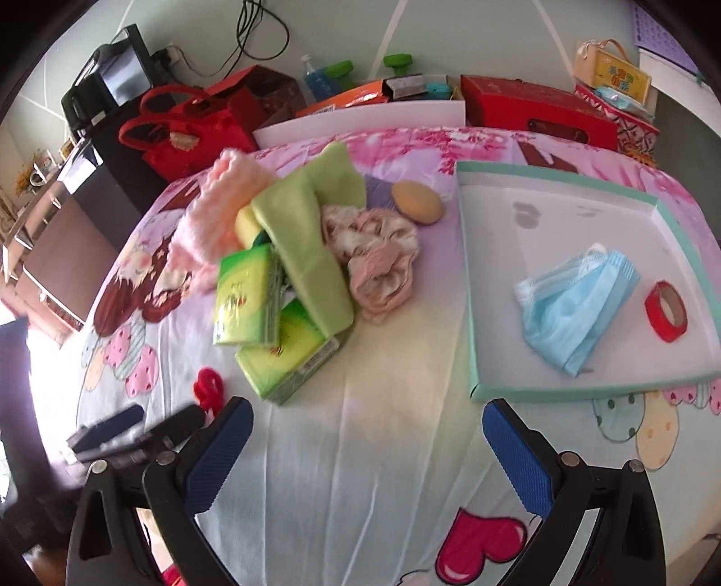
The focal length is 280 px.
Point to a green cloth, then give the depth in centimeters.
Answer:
(307,243), 17.2 centimeters

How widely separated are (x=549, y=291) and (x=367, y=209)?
14.5 cm

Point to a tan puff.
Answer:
(417,203)

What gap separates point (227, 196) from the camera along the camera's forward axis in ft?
0.577

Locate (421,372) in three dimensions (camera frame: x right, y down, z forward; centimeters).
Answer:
(3.6, 3.4, 17.1)

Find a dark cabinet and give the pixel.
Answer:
(68, 226)

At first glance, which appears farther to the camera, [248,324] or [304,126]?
[304,126]

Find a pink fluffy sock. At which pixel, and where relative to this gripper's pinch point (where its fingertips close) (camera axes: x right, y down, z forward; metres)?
(211,217), offset (-0.120, -0.114, 0.051)

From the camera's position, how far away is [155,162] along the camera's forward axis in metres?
0.439

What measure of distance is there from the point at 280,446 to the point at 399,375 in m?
0.091

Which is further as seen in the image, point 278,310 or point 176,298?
point 176,298

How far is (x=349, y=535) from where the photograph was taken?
0.409 ft

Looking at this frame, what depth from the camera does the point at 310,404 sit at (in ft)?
0.569

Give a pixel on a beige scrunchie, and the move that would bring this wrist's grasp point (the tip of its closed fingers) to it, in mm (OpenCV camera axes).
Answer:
(378, 256), offset (8, -78, 54)

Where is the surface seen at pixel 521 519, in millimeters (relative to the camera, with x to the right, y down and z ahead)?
(90, 116, 110)

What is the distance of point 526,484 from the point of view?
6.5 cm

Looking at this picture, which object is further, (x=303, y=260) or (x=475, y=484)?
(x=303, y=260)

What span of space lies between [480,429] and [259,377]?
0.141 meters

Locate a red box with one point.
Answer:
(536, 106)

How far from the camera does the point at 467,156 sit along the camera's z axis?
296 mm

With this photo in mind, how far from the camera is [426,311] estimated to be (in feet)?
0.632

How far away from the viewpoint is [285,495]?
143 millimetres

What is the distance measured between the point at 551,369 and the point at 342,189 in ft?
0.660
